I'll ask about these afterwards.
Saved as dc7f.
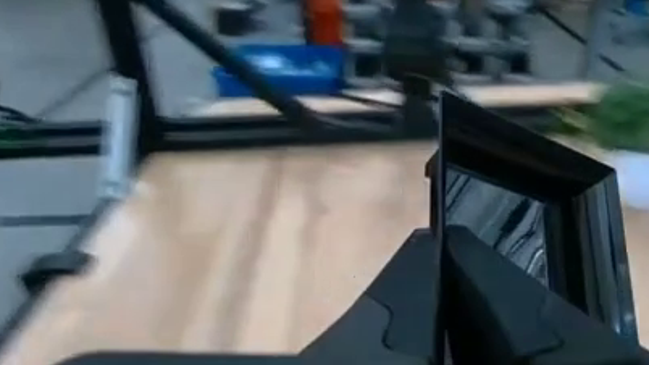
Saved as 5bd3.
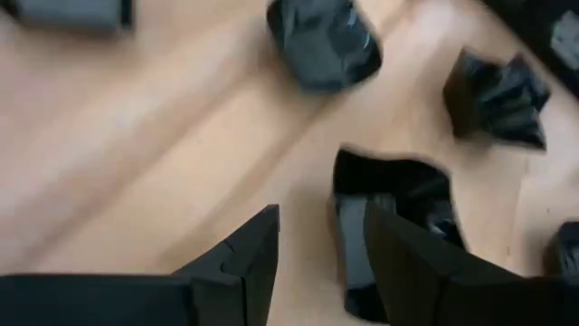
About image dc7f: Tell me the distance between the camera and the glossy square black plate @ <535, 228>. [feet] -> The distance from the camera to the glossy square black plate @ <535, 228> comes out to 0.4 feet.
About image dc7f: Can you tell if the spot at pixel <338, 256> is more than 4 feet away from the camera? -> no
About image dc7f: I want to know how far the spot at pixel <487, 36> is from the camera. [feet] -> The depth at the spot at pixel <487, 36> is 7.4 feet.
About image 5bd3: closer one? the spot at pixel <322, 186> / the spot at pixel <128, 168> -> Between the spot at pixel <322, 186> and the spot at pixel <128, 168>, the one closer to the camera is the spot at pixel <128, 168>.
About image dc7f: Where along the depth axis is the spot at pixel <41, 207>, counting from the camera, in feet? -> As far as I can tell, the spot at pixel <41, 207> is 7.4 feet from the camera.
